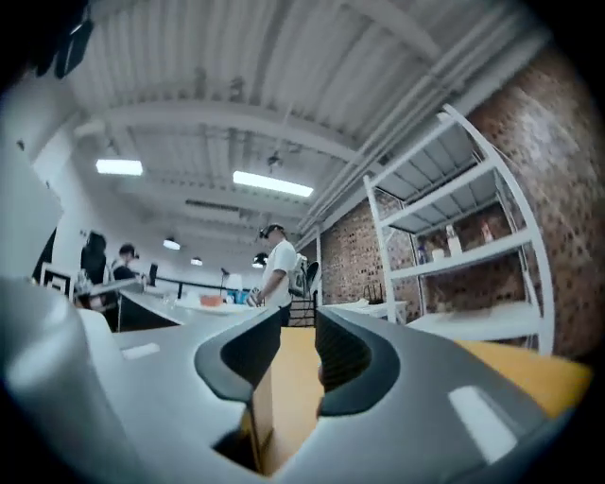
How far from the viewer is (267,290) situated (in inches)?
37.58

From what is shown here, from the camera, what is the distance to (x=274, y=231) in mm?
1294

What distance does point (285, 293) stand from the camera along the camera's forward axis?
1.054 metres

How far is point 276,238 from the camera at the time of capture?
50.48 inches
